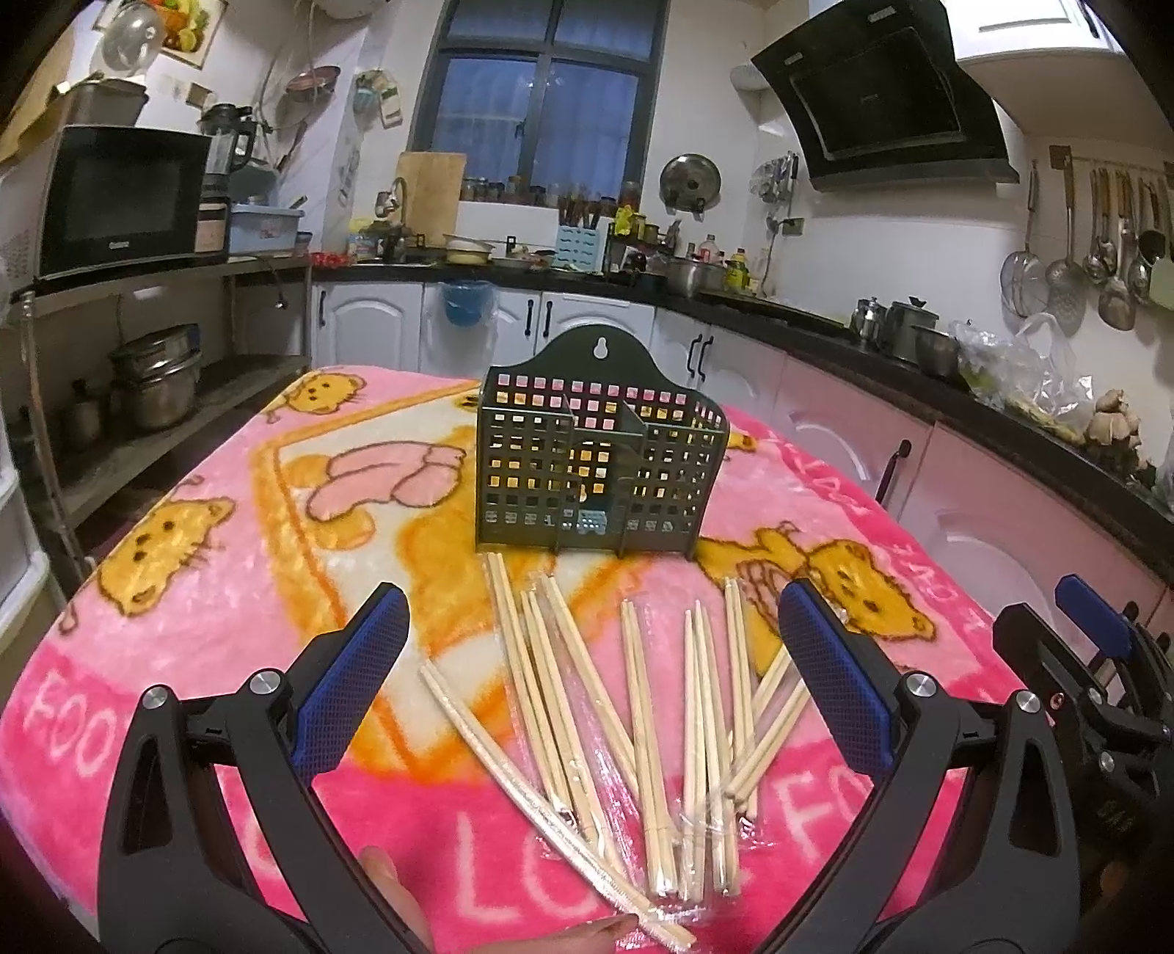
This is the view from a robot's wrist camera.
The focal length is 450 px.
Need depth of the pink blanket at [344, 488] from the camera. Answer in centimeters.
Approx. 36.8 centimeters.
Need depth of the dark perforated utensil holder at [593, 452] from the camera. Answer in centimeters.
Approx. 33.3 centimeters.
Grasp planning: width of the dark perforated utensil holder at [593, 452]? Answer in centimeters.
Approx. 17.7 centimeters.
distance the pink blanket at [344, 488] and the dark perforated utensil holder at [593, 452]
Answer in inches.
Approx. 9.0 inches.
